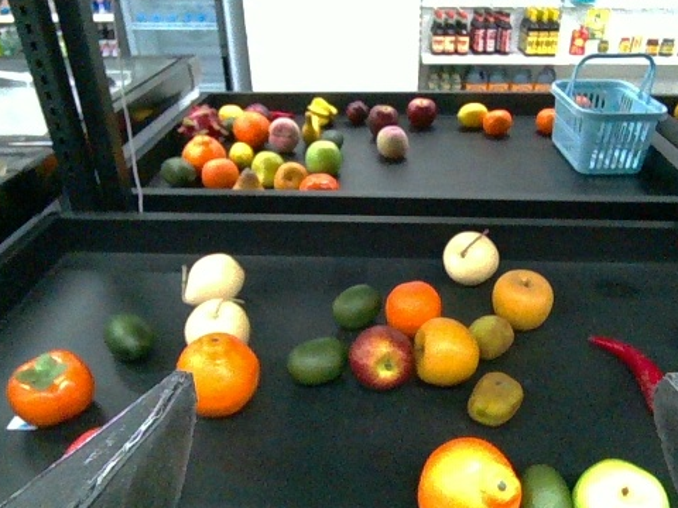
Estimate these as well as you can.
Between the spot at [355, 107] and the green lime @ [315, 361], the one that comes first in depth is the green lime @ [315, 361].
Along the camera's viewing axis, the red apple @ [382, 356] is 69.1 cm out.
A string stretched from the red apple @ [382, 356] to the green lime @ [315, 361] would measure 8.4 cm.
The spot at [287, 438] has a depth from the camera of 64.6 cm.
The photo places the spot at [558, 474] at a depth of 55.1 cm.
